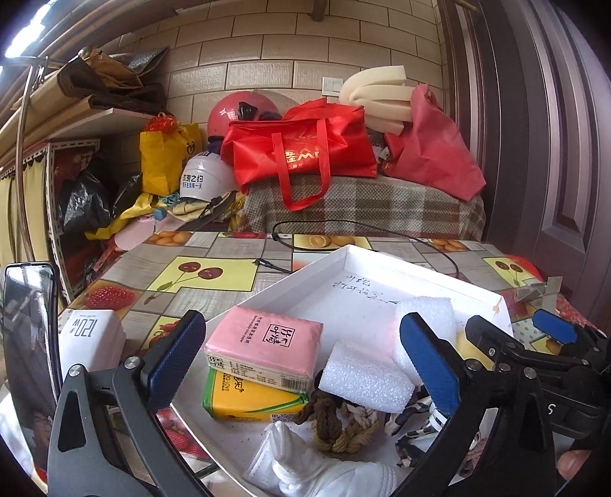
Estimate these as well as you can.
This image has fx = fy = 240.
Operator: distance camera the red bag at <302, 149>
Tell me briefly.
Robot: Around 0.533 metres.
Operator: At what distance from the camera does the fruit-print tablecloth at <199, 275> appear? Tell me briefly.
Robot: Estimated at 0.332 metres.
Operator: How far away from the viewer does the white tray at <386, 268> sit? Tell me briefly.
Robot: Maybe 0.313 metres.
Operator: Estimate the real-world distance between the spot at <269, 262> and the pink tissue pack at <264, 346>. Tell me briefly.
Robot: Roughly 0.251 metres in a straight line.
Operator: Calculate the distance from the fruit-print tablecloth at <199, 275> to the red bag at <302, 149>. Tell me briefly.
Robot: It's about 0.379 metres.
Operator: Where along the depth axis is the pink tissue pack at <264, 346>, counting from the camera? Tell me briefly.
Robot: Maybe 0.135 metres.
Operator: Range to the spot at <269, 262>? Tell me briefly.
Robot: Roughly 0.382 metres.
